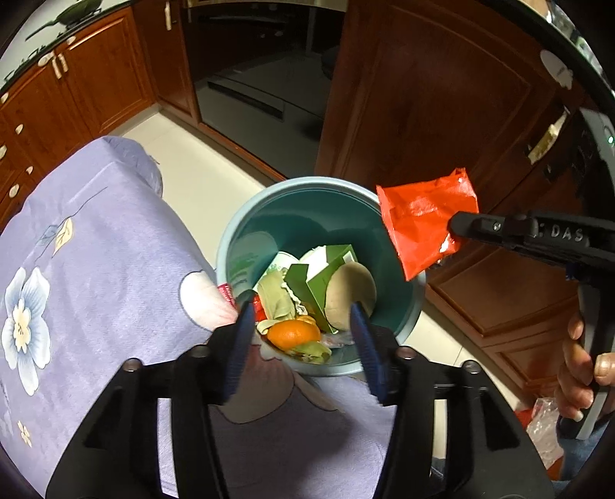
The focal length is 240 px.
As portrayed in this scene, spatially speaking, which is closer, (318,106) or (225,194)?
(318,106)

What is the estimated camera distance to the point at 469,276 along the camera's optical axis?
0.441 meters

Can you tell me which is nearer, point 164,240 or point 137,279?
point 137,279

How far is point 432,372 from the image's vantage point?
0.063 m

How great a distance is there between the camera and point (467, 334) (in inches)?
21.67

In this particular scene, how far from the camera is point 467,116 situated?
0.241 meters

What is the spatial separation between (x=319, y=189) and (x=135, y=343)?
0.268 metres

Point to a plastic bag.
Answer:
(542, 422)

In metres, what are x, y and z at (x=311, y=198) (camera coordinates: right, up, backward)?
(0.014, 0.068, -0.311)

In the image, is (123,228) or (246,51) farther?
(246,51)

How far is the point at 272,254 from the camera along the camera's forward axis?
39.7 cm

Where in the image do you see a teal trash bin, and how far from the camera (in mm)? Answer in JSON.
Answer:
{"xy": [319, 215], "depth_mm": 341}

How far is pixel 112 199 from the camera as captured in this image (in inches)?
7.56

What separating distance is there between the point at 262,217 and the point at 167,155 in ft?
2.883

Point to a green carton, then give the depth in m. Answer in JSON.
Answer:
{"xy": [308, 284], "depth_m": 0.307}

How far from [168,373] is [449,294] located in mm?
650

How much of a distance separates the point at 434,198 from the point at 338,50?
0.335 meters

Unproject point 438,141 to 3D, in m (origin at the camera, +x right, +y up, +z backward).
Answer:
(0.223, 0.176, -0.308)

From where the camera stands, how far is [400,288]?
28.6cm

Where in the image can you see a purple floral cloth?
(96, 250)

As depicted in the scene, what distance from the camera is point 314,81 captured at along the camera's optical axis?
382 mm
